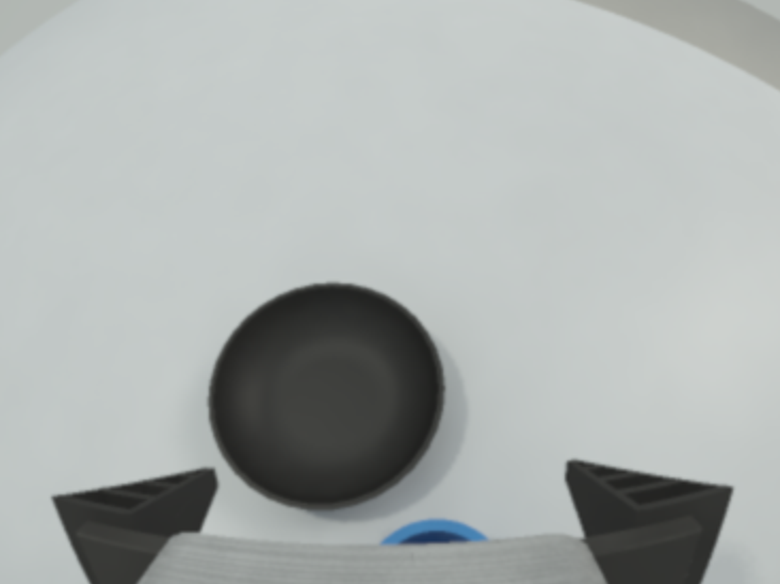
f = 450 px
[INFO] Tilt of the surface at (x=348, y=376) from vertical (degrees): 90
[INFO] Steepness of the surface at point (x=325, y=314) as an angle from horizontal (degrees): 44
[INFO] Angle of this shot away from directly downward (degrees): 32
